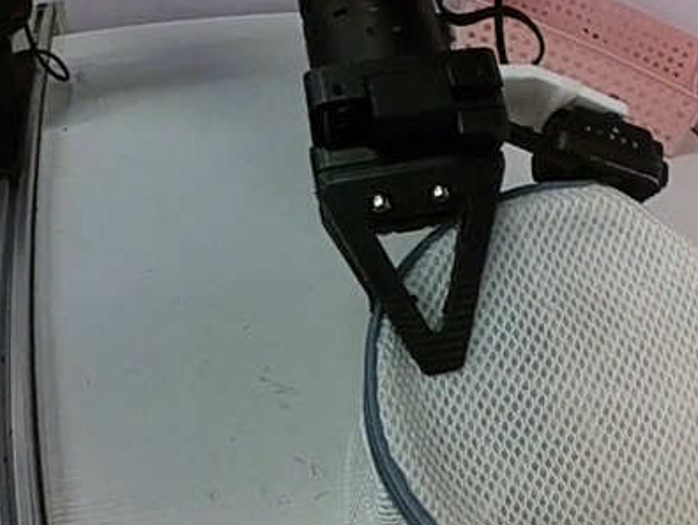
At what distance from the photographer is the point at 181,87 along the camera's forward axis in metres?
0.55

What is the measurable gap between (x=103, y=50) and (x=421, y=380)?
0.55 m

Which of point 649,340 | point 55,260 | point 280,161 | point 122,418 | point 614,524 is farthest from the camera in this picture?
point 280,161

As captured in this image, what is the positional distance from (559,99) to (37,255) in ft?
1.15

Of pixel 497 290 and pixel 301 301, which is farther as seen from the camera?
pixel 301 301

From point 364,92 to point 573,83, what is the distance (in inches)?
3.48

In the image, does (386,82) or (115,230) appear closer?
(386,82)

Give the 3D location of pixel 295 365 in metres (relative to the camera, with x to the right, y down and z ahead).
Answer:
(-0.032, 0.062, 0.364)

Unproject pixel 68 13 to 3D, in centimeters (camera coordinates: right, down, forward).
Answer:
(-32.0, -28.9, 60.8)

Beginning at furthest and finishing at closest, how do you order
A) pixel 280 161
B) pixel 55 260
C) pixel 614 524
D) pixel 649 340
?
pixel 280 161
pixel 55 260
pixel 649 340
pixel 614 524

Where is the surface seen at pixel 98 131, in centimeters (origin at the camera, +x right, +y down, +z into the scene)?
(-21.9, -11.6, 49.4)

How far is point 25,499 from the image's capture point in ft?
0.89

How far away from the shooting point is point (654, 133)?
58.3cm

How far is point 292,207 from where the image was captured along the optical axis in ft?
1.50

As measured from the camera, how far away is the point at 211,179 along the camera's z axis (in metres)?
0.47

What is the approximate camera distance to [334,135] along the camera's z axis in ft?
0.68

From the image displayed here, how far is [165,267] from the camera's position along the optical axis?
1.314ft

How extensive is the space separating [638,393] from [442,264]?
8.9 centimetres

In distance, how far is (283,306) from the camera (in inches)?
15.42

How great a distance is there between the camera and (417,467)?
0.647 feet

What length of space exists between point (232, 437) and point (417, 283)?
164mm

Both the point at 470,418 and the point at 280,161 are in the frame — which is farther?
the point at 280,161

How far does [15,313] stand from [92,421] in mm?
93
